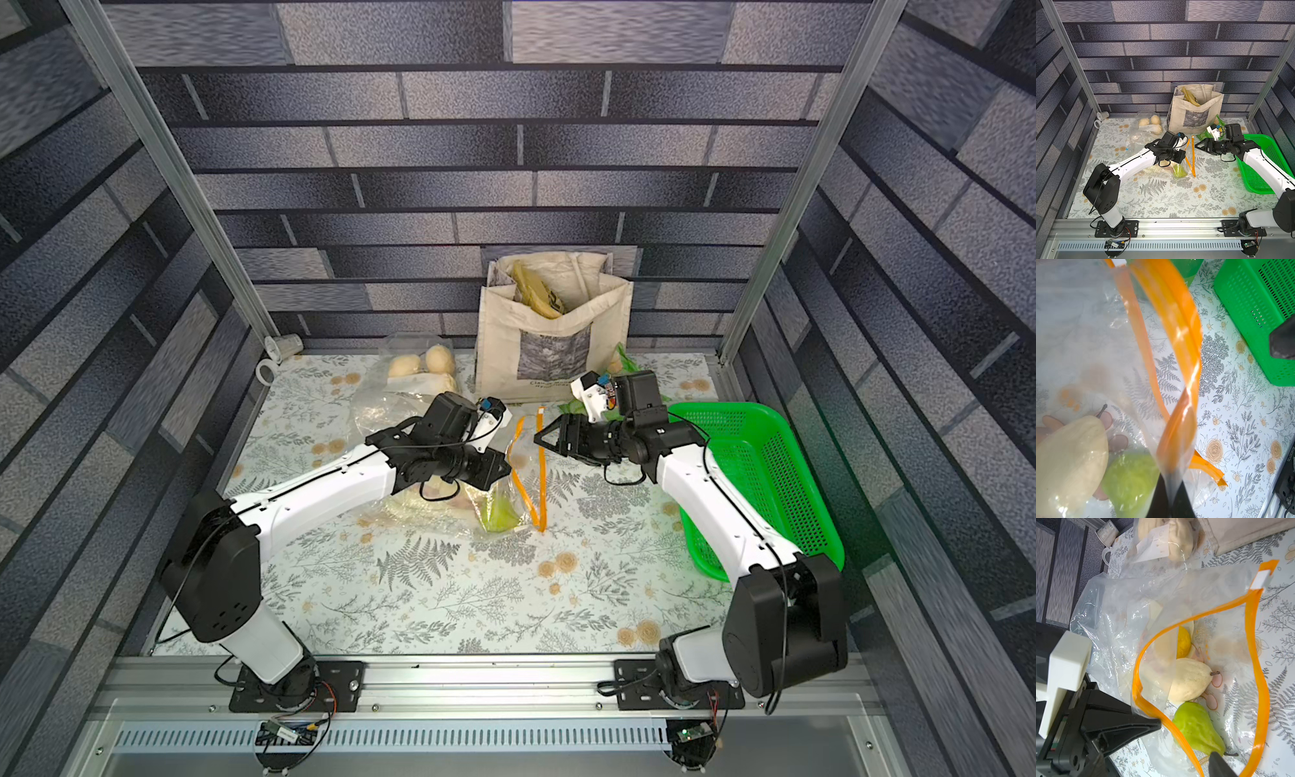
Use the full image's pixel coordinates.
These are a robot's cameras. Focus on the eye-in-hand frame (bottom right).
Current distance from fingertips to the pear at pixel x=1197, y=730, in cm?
Roughly 17.7 cm.
